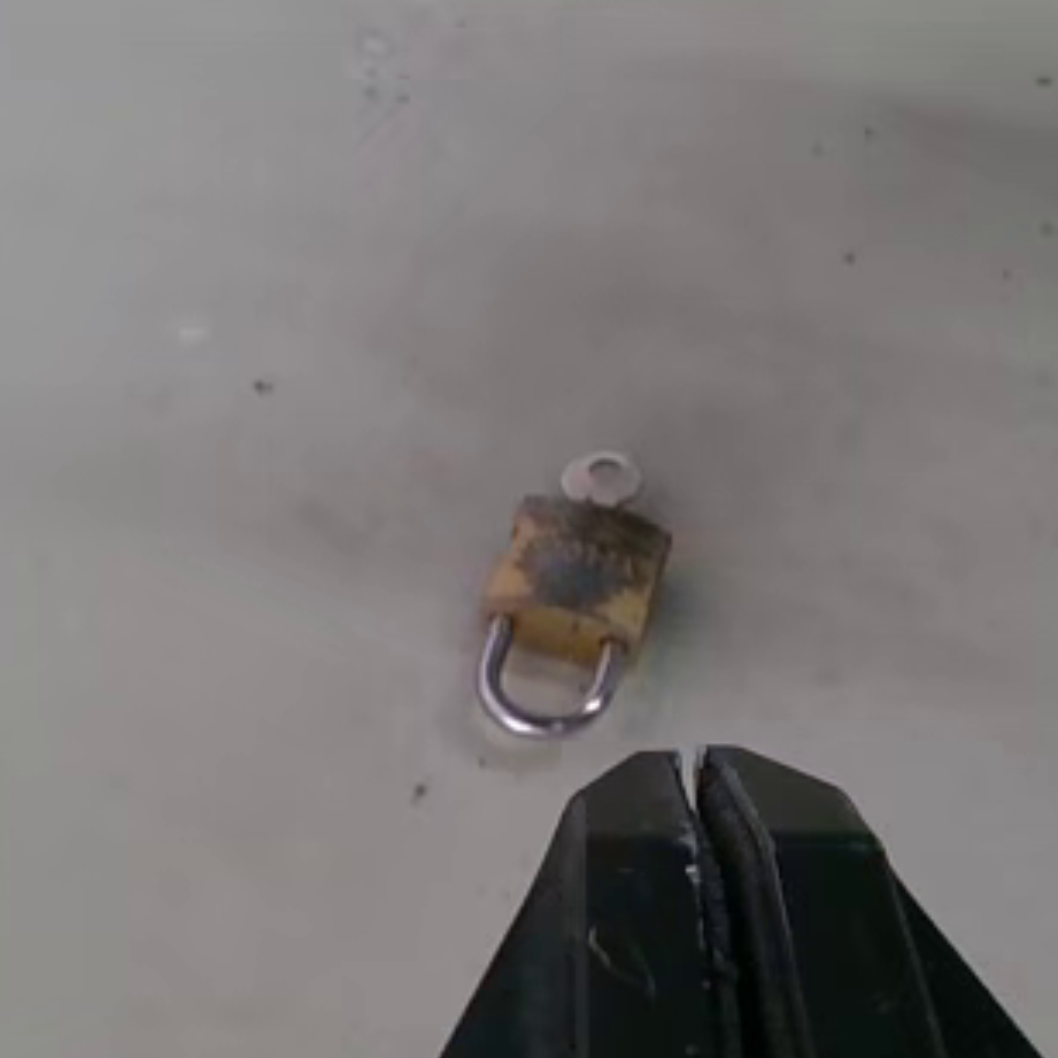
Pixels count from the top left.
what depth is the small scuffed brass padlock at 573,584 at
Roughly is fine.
Approximately 20 cm.
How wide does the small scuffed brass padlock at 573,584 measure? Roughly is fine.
Close to 2 cm.
